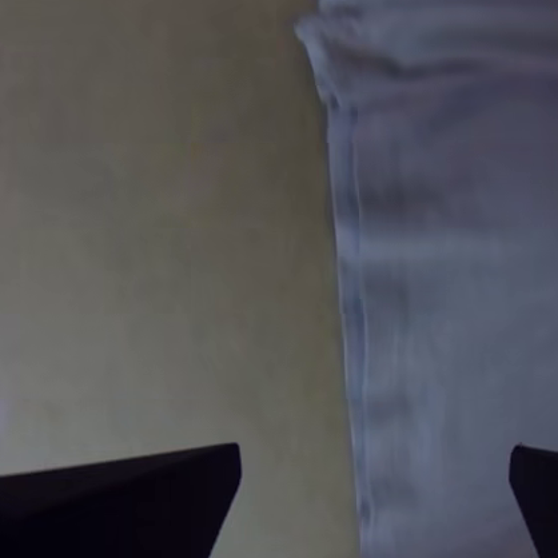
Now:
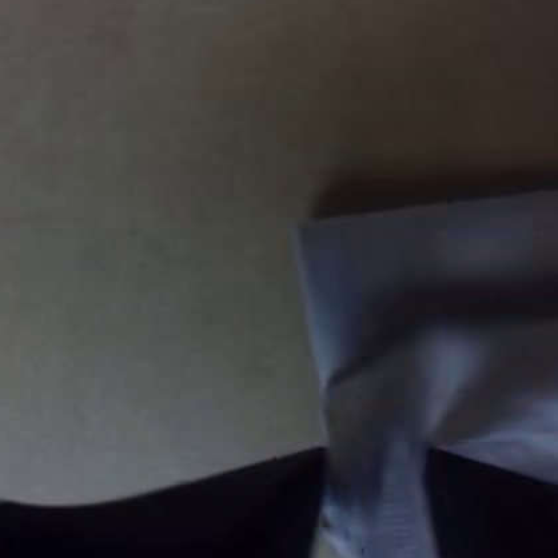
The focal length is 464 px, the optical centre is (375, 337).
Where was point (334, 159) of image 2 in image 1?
out of view
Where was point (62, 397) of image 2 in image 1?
[140, 14]
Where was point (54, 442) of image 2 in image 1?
[118, 47]
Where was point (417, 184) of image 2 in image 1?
out of view
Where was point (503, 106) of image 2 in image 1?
out of view
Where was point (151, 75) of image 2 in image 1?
out of view
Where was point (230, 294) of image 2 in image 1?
out of view
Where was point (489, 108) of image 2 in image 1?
out of view
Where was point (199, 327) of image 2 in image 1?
out of view
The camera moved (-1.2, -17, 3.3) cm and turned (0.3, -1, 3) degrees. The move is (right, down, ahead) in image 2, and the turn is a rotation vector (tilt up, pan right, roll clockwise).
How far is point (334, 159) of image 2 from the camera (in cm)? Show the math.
Same point in image 1: out of view, so can't triangulate
Depth by eye ≈ 12.3 cm
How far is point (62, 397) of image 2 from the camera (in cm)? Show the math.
Same point in image 1: (140, 14)
Lens distortion: too large to triangulate
Depth by eye ≈ 13.0 cm
